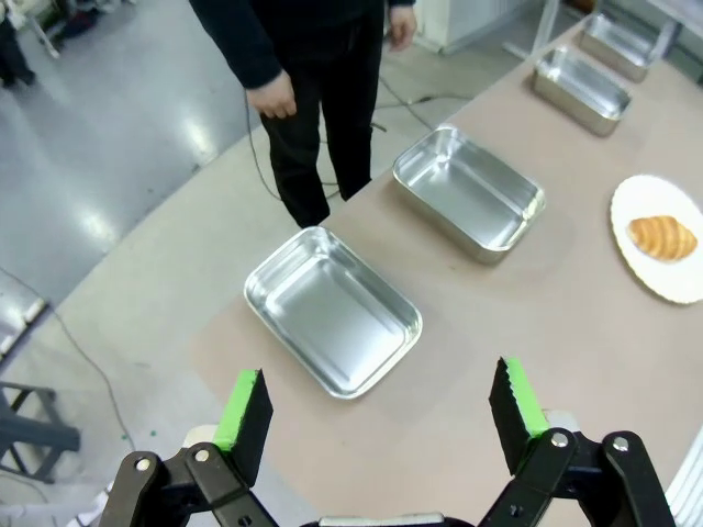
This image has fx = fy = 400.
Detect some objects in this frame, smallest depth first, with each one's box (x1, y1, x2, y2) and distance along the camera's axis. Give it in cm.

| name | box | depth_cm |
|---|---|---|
| white plate | [611, 176, 703, 304] | 44.7 |
| croissant | [628, 215, 698, 261] | 45.2 |
| silver metal tray | [244, 227, 422, 399] | 47.4 |
| silver metal tray | [393, 125, 545, 264] | 53.4 |
| silver metal tray | [533, 47, 631, 136] | 63.4 |
| silver metal tray | [580, 14, 655, 82] | 68.8 |

